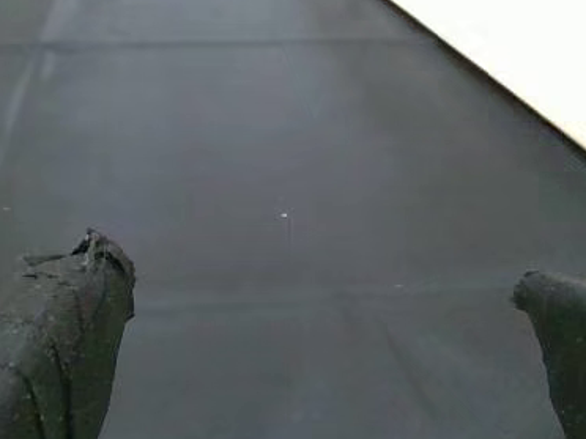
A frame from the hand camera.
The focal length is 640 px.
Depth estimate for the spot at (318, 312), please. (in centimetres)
22.9 cm
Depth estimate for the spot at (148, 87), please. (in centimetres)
34.6 cm
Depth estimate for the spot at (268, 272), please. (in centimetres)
24.3 cm
